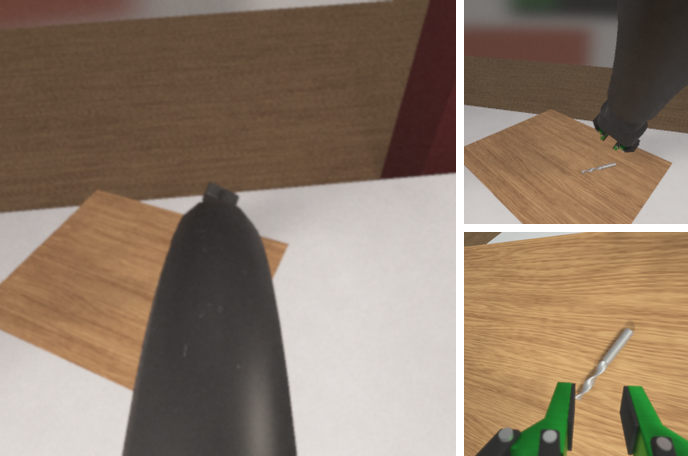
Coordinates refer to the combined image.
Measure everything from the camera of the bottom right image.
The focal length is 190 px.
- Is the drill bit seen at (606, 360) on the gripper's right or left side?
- Right, judging by the image.
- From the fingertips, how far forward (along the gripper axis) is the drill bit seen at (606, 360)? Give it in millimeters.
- Roughly 94 mm ahead of the tips.
